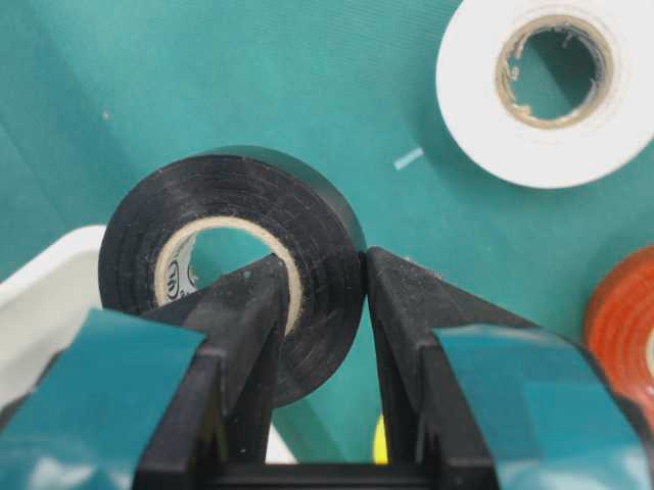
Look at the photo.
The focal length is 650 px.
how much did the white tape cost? can't tell from a photo
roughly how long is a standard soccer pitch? about 105 m
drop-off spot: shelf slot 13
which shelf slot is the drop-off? slot 13
Depth-wise, which is further back, the spot at (53, 94) or the spot at (72, 364)? the spot at (53, 94)
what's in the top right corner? a roll of white tape
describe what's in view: A gripper with black fingers and teal pads is at a black tape roll on a green surface, with a white roll, a red roll and a bit of something yellow around it.
